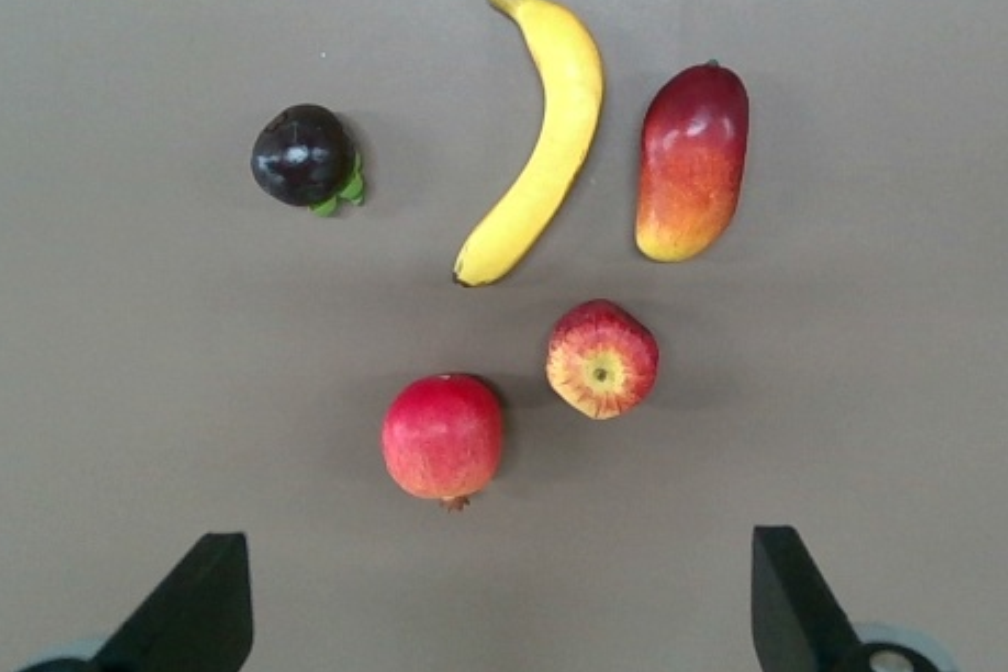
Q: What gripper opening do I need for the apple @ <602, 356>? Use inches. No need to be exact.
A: Approx. 3 inches
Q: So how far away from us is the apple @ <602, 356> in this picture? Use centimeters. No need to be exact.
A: Approx. 51 centimeters
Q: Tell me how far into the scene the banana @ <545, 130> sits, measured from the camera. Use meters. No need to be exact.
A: Approx. 0.51 meters
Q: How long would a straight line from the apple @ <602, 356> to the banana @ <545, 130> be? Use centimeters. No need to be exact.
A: Approx. 14 centimeters
